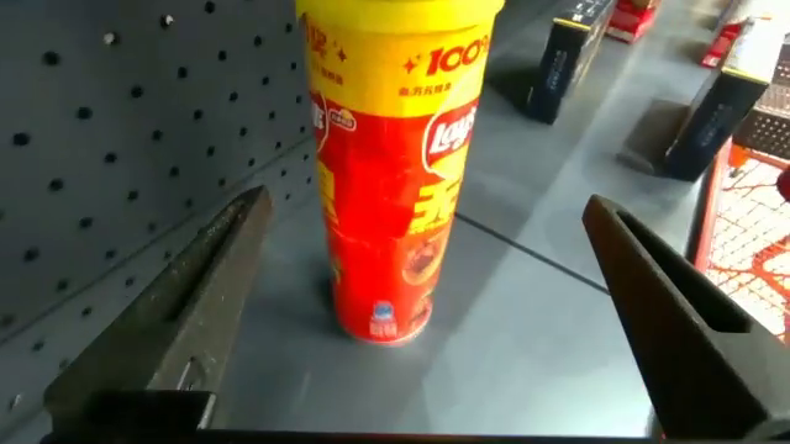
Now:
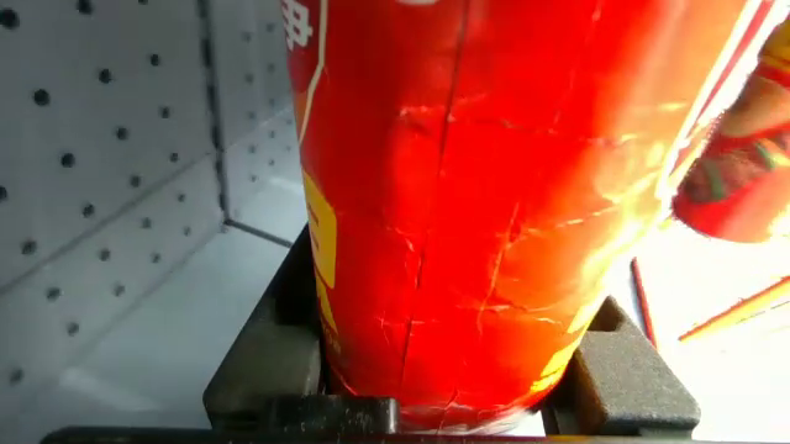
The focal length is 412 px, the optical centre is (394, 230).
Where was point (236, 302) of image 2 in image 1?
hidden
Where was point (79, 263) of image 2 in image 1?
[273, 179]
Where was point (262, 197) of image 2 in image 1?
hidden
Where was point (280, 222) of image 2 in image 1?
hidden
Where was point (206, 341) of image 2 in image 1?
hidden
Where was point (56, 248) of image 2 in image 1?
[264, 168]
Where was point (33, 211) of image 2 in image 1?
[257, 146]
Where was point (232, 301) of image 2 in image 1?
hidden
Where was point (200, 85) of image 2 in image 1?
hidden
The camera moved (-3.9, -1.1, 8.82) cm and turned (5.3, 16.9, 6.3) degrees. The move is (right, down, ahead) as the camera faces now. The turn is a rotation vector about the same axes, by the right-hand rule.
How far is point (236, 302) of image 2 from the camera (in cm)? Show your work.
Match in image 1: hidden, so can't triangulate
Estimated depth: about 22.0 cm
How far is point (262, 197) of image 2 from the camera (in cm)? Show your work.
Match in image 1: hidden, so can't triangulate
Estimated depth: about 28.1 cm
